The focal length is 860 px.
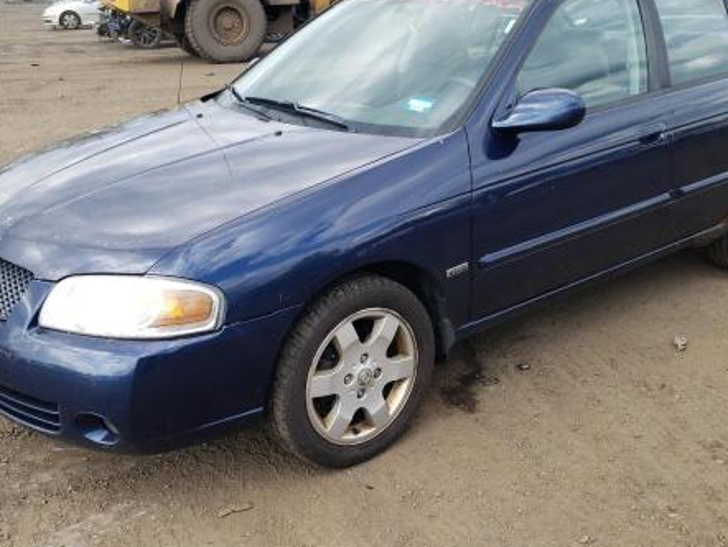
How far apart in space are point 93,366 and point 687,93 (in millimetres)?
2865

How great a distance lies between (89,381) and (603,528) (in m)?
1.64

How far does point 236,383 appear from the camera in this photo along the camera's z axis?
8.66ft

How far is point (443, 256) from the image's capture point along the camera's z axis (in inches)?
121

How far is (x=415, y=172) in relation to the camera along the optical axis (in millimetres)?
2956

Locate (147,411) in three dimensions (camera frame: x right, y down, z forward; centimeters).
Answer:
(-63, 40, 251)

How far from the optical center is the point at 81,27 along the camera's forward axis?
1119 inches

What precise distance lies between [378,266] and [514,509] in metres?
0.93

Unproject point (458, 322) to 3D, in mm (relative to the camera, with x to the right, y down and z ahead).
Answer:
(359, 185, 3254)

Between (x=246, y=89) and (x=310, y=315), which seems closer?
(x=310, y=315)

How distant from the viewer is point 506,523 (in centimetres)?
273

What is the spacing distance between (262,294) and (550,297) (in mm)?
1472

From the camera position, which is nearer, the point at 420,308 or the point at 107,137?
the point at 420,308

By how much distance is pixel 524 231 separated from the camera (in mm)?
3307

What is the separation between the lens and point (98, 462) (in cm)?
311

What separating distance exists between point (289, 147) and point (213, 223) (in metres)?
0.60

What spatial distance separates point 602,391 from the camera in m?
3.53

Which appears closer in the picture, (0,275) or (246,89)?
(0,275)

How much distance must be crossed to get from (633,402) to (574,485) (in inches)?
26.4

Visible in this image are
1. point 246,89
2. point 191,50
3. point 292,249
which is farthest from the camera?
point 191,50

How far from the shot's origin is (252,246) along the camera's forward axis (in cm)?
261

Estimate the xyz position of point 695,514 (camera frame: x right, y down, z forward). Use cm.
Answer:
(107, 78, 274)

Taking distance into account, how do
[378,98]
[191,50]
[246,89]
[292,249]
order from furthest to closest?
[191,50], [246,89], [378,98], [292,249]
